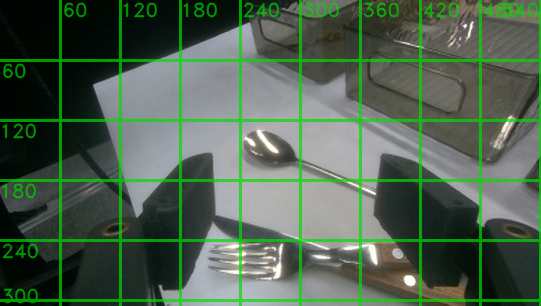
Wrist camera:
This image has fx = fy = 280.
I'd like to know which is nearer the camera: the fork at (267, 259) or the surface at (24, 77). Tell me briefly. That would be the fork at (267, 259).
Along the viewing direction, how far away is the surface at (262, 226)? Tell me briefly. I'd say 8.2 inches.
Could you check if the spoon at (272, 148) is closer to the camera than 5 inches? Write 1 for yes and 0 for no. 0
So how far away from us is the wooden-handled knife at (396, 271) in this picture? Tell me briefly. It's about 6.1 inches away.
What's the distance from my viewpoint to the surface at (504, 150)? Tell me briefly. I'd say 8.0 inches.
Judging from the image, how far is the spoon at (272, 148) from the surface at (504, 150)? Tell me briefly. About 7.0 inches, straight-line.
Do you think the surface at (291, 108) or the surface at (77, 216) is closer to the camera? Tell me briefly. Looks like the surface at (291, 108).
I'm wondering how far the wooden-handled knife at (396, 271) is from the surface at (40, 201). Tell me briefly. About 60.6 inches, straight-line.
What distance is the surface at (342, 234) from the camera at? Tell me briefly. Depth: 7.6 inches.
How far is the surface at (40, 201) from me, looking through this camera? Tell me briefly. Roughly 48.3 inches from the viewpoint.
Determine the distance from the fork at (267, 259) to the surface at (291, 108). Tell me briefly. They're about 6.9 inches apart.
